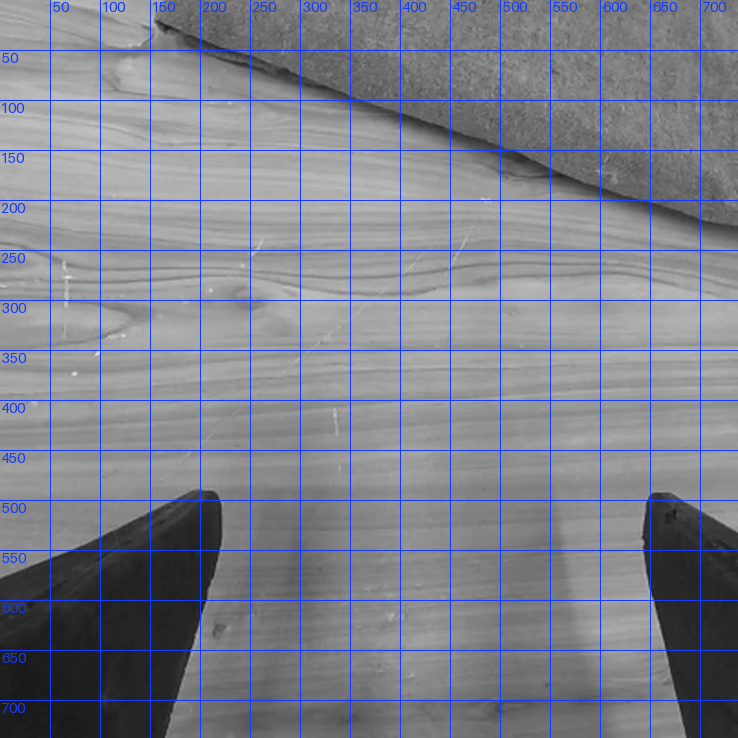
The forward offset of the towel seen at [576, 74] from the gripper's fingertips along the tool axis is 0.154m.
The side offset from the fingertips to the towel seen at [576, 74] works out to 0.044m to the right.
